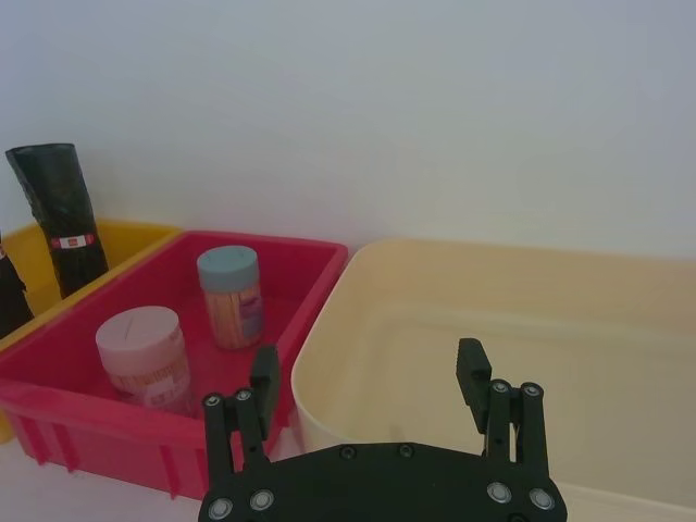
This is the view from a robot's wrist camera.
depth from camera for the taller roll at pixel (61, 208)
(Unit: inches) Relative to the camera, the taller roll at pixel (61, 208) sits at a depth of 15.2 inches.
Can you tell how much farther the camera is from the cream tub at pixel (512, 325) than from the point at (482, 108)? (Unit: inches) Along the optical axis, the cream tub at pixel (512, 325) is offset behind the point at (482, 108) by 2.2 inches.
Estimate the true distance between the taller roll at pixel (61, 208) and the cream tub at pixel (512, 325). (Unit: inches) Measured in 3D, the distance from the taller roll at pixel (61, 208) to the cream tub at pixel (512, 325) is 17.0 inches.
